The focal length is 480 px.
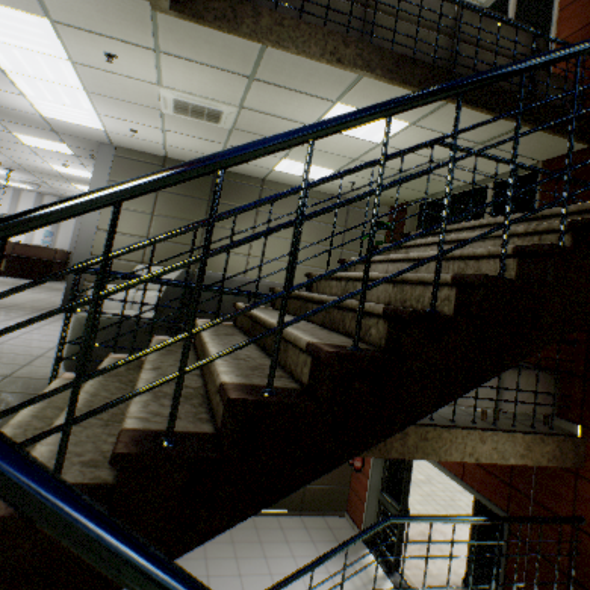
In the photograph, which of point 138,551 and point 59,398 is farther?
point 59,398

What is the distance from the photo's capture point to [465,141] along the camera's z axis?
588 cm

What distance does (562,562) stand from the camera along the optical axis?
17.4 ft

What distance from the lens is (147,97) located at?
645 centimetres

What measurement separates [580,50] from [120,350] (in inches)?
154

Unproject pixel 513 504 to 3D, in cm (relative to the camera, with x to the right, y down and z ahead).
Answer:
(270, 251, 608)

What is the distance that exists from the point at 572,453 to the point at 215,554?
20.9 feet

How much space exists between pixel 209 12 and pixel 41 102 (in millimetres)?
4792

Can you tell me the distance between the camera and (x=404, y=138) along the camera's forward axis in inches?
243

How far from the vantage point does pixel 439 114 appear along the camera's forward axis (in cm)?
517

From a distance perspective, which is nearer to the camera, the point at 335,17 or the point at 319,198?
the point at 335,17

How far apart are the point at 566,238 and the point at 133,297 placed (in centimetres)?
800

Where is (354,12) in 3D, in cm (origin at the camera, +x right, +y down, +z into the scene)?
(62, -294, 463)

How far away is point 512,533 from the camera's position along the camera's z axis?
19.9 feet

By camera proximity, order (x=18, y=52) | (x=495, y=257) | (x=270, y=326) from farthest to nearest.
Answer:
(x=18, y=52)
(x=270, y=326)
(x=495, y=257)

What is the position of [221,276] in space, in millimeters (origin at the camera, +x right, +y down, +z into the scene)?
(-643, -207, 4502)

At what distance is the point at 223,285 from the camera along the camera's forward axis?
412 centimetres

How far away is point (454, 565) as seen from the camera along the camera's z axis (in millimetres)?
9552

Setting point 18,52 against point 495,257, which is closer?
point 495,257

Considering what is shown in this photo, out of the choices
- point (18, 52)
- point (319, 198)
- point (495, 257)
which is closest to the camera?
point (495, 257)

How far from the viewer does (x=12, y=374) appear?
176 inches

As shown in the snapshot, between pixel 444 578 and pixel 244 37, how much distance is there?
9275 mm

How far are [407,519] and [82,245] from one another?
25.1 ft
